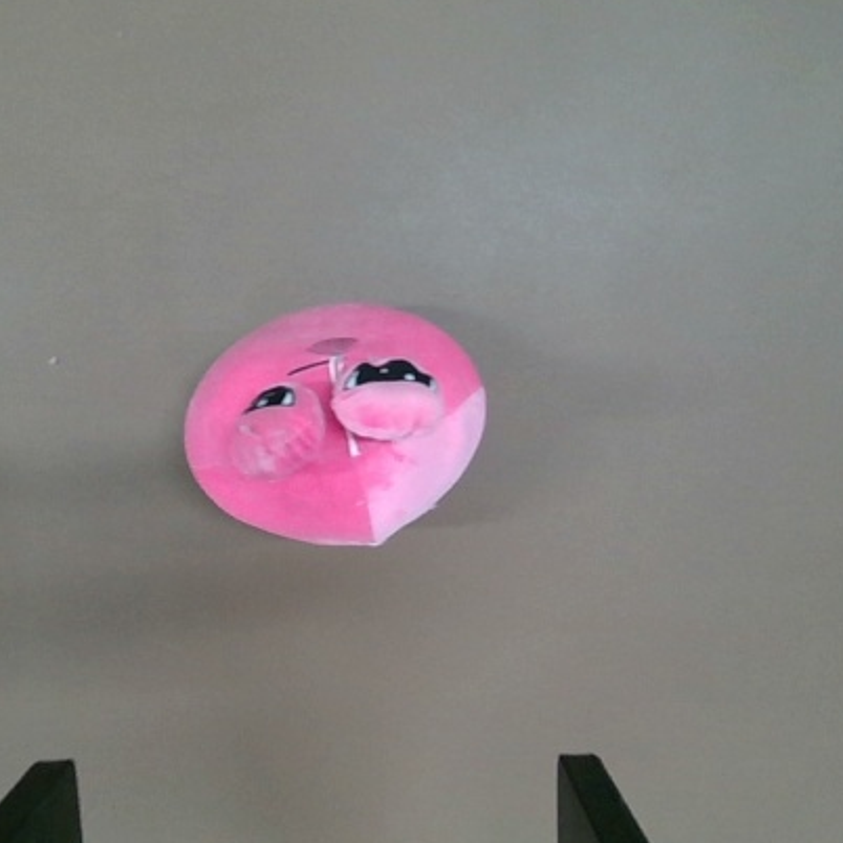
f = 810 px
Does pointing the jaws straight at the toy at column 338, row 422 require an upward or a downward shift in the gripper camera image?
up
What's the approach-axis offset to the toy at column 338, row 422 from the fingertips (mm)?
271 millimetres
